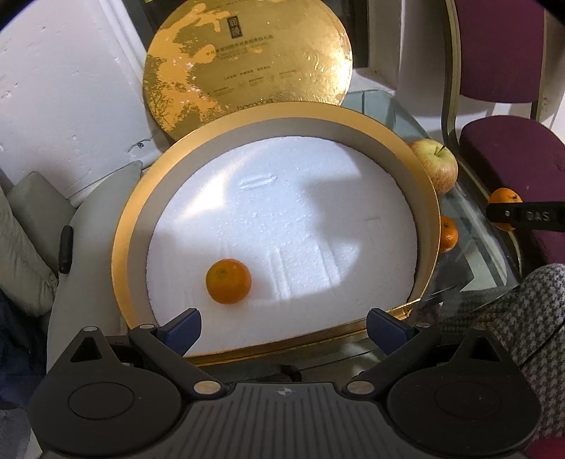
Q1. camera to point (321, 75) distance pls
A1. 359 mm.

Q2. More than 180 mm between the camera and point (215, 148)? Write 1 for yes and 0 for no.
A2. 1

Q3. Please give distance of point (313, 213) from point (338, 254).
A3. 63 mm.

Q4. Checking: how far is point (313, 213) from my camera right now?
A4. 316 mm.

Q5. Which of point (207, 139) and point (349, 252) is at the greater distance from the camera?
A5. Point (207, 139).

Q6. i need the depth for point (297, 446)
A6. 39 mm.

